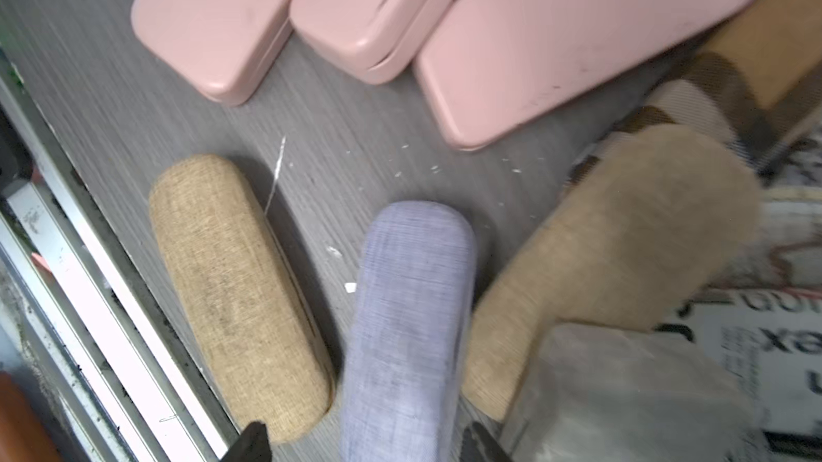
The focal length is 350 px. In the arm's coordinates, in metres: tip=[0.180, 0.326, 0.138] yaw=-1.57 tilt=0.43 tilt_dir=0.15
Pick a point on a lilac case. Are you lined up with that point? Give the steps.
Lilac case: pixel (409, 345)
Spot straight below the gripper: (389, 337)
Error right in the image ≈ 0.010 m
Error up in the image ≈ -0.003 m
Image right, in the arm's axes = (cos(yaw), sin(yaw)) = (cos(-1.57), sin(-1.57)) = (0.001, -1.000)
Image up, in the arm's axes = (-sin(yaw), cos(yaw)) = (1.000, 0.001)
Move = error right · image right + error up · image up = 0.010 · (0.001, -1.000) + (-0.003) · (1.000, 0.001) = (-0.003, -0.010) m
Goal = tip + move = (0.180, 0.326) + (-0.003, -0.010) = (0.177, 0.316) m
Distance to move = √((-0.003)² + (-0.010)²) = 0.010 m
Lined up (within 0.02 m)? 0.010 < 0.02, so yes
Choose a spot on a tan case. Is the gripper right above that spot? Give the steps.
Tan case: pixel (236, 292)
Spot straight below the gripper: (389, 337)
Error right in the image ≈ -0.083 m
Error up in the image ≈ 0.019 m
Image right, in the arm's axes = (cos(yaw), sin(yaw)) = (cos(-1.57), sin(-1.57)) = (0.001, -1.000)
Image up, in the arm's axes = (-sin(yaw), cos(yaw)) = (1.000, 0.001)
Move = error right · image right + error up · image up = -0.083 · (0.001, -1.000) + 0.019 · (1.000, 0.001) = (0.019, 0.083) m
Goal = tip + move = (0.180, 0.326) + (0.019, 0.083) = (0.199, 0.409) m
Distance to move = √(0.019² + 0.083²) = 0.085 m
Lined up (within 0.02 m)? 0.085 ≥ 0.02, so no
